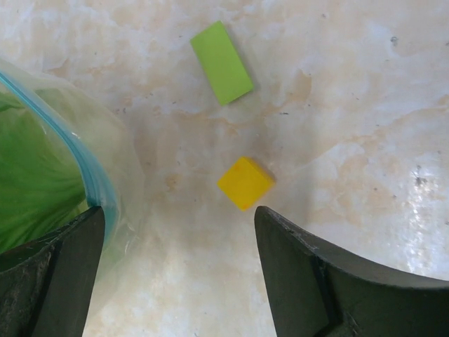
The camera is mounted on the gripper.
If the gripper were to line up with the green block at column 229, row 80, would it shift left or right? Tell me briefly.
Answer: Confirmed: right.
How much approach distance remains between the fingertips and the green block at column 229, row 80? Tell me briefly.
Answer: About 0.096 metres, forward only.
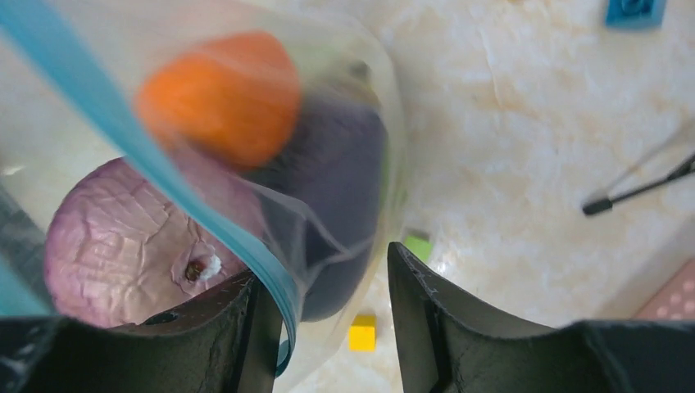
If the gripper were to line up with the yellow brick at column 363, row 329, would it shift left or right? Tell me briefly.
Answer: Confirmed: right.
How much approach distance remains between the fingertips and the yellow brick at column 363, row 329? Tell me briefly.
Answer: About 0.041 metres, forward only.
